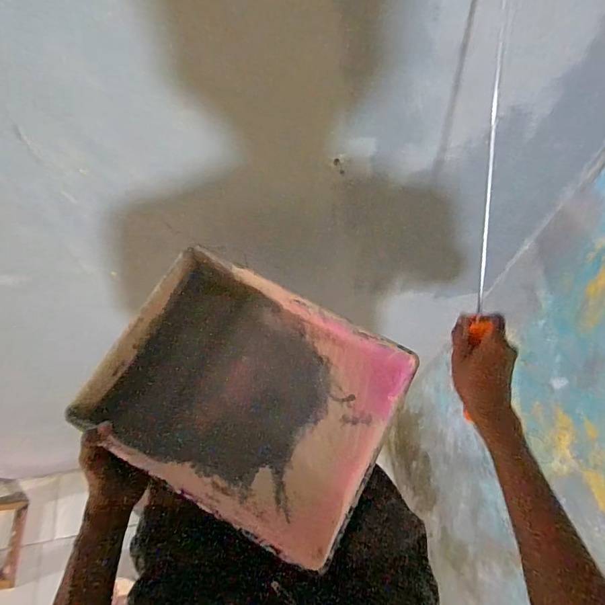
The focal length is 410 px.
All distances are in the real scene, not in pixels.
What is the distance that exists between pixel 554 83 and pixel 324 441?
0.580 m

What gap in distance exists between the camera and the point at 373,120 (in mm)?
565

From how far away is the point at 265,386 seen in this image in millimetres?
570

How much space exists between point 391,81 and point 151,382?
0.499m

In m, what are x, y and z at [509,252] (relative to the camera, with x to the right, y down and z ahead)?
(0.491, -0.118, 0.971)

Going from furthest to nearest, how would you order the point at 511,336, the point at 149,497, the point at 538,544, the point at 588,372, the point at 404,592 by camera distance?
the point at 511,336, the point at 588,372, the point at 149,497, the point at 404,592, the point at 538,544

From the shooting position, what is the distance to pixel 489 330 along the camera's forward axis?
461mm

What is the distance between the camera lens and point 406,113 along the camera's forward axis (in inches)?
22.39

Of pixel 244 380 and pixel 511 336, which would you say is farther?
pixel 511 336

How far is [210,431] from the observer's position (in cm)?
54.3

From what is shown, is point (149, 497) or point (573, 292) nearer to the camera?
point (149, 497)

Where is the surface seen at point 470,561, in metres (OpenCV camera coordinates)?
(0.625, 0.961, 1.523)

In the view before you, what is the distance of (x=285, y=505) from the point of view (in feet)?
1.608

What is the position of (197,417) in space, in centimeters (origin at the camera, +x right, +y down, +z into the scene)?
(-14.1, 15.5, 55.0)

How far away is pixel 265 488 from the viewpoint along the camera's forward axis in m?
0.503

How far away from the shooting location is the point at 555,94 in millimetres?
582

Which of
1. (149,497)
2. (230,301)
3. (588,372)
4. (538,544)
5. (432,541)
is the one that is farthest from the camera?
(432,541)

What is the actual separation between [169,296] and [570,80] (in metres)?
0.633

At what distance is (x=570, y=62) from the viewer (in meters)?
0.546

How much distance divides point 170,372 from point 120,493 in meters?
0.157

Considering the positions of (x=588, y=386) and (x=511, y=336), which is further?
(x=511, y=336)

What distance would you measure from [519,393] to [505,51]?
80.5 cm

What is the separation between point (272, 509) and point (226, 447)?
9.7 cm
